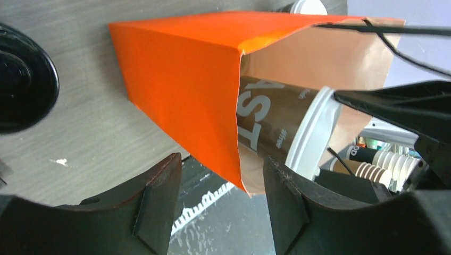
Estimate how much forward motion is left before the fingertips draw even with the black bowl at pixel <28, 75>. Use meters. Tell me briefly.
Around 0.127 m to go.

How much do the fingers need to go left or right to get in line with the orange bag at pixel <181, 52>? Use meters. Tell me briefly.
Approximately 0.032 m left.

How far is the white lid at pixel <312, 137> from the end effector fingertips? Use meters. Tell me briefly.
I estimate 0.068 m.

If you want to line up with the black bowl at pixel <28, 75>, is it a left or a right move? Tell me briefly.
For the black bowl at pixel <28, 75>, it's left.

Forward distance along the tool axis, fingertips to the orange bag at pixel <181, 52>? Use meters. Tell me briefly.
Still 0.079 m.

